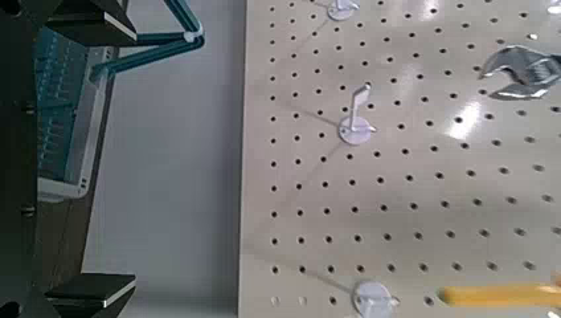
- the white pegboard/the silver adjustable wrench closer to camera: the silver adjustable wrench
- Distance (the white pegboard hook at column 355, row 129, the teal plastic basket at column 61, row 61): 326 mm
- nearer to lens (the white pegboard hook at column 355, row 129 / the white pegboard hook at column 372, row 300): the white pegboard hook at column 372, row 300
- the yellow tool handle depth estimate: 170 mm
